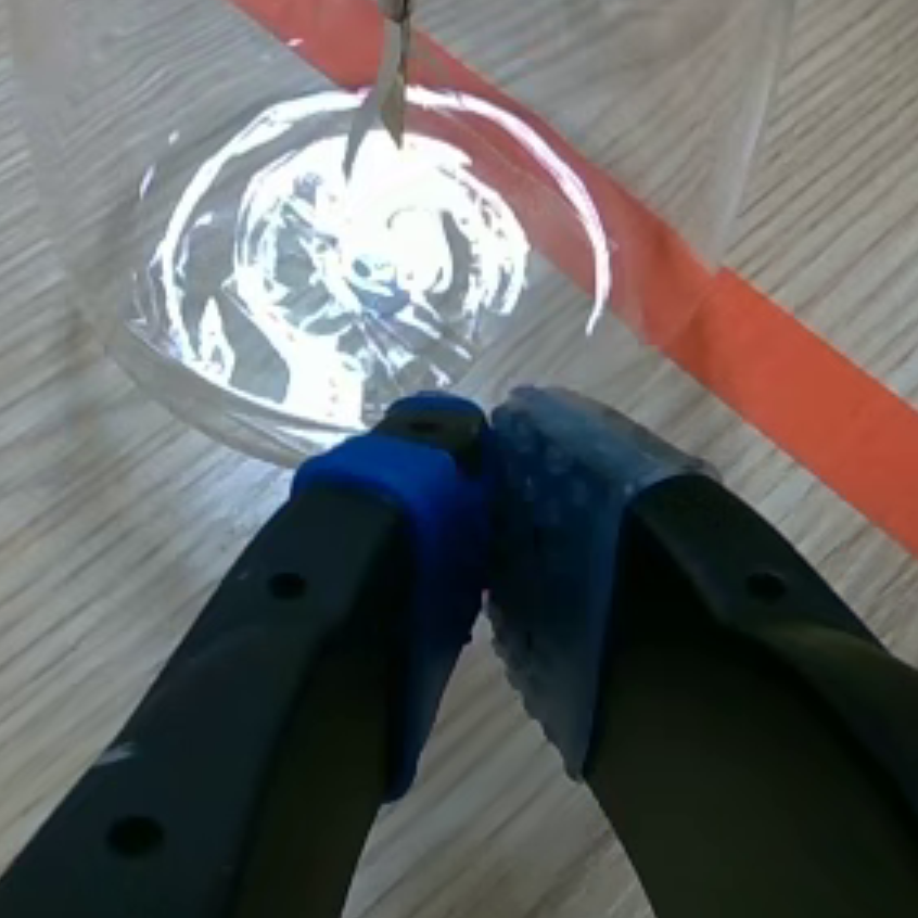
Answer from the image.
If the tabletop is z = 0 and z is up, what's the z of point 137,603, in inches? 0in.
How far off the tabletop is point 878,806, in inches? 3in.
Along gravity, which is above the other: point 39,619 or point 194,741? Point 194,741.
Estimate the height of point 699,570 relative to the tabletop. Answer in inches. 3in.
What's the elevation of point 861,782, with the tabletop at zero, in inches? 3in.
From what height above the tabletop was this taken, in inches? 6in.
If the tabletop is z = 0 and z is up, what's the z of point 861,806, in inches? 3in.
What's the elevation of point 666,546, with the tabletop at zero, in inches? 3in.
